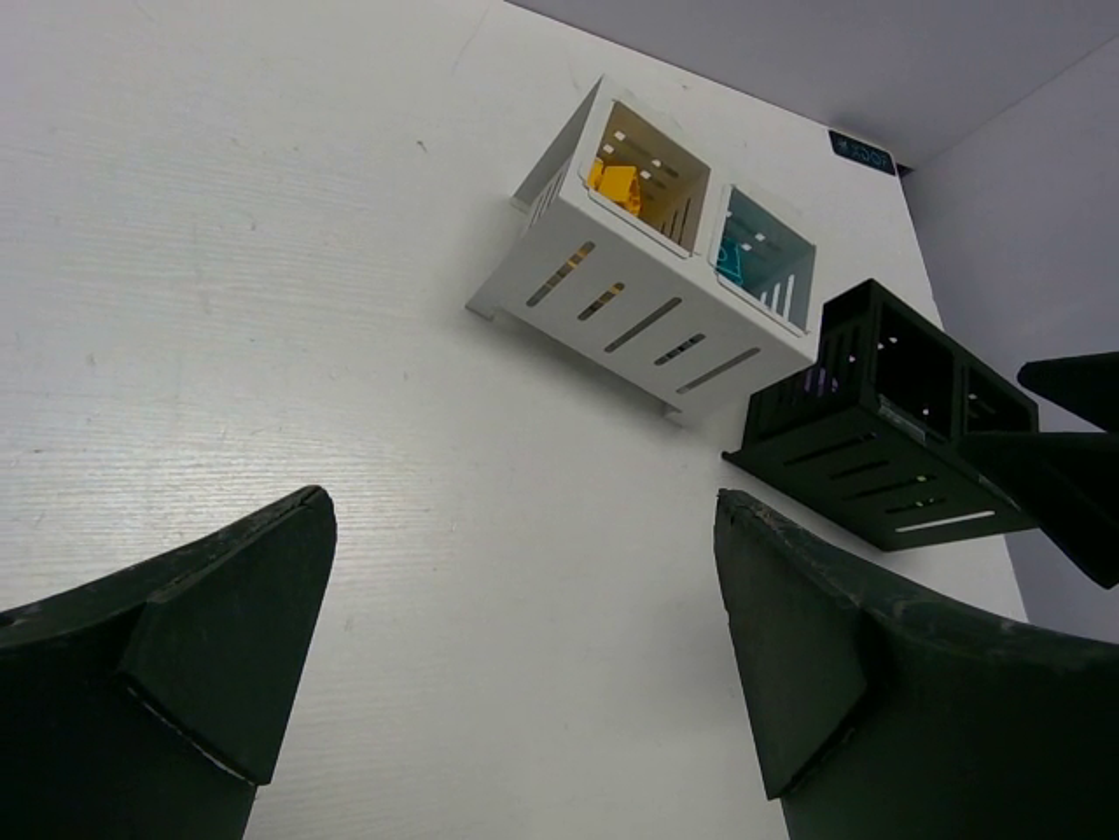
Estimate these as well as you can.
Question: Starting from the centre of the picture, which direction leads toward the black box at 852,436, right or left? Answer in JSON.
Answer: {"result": "right"}

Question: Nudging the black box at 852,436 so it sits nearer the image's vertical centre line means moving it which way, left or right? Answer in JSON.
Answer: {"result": "left"}

